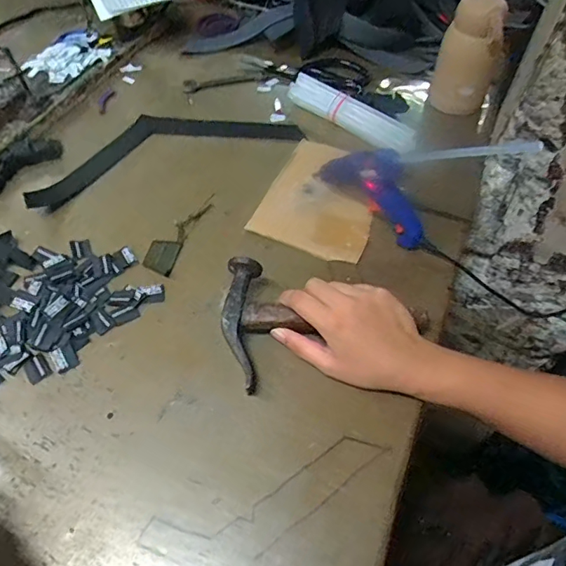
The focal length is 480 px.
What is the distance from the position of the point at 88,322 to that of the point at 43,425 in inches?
3.87

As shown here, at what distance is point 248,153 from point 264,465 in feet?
1.242

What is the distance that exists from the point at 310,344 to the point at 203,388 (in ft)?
0.335

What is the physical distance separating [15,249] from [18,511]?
0.259m

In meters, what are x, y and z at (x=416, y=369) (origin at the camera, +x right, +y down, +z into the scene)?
(0.112, 0.072, 0.396)

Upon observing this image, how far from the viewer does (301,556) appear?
1.127 feet

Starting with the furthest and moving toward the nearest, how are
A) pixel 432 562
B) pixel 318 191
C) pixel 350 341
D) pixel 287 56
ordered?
pixel 287 56, pixel 318 191, pixel 432 562, pixel 350 341

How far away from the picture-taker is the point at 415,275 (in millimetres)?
494

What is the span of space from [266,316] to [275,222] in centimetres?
13.7

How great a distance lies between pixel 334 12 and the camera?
0.723m

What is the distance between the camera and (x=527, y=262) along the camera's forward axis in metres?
0.568

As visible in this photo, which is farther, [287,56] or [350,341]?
[287,56]

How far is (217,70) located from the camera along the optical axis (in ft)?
2.328

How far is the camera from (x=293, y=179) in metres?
0.558

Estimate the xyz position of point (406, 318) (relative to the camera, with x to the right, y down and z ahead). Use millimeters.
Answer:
(108, 31, 415)

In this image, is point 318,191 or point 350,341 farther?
point 318,191

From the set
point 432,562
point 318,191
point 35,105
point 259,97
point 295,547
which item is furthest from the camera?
point 259,97

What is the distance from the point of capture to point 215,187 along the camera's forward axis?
0.572 metres

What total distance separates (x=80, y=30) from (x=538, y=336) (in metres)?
0.813

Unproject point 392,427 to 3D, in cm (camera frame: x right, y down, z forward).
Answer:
(9.1, 12.0, 39.7)

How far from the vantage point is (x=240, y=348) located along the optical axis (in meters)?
0.420

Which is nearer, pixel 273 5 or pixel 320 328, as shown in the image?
pixel 320 328

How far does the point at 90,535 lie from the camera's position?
35.2 cm
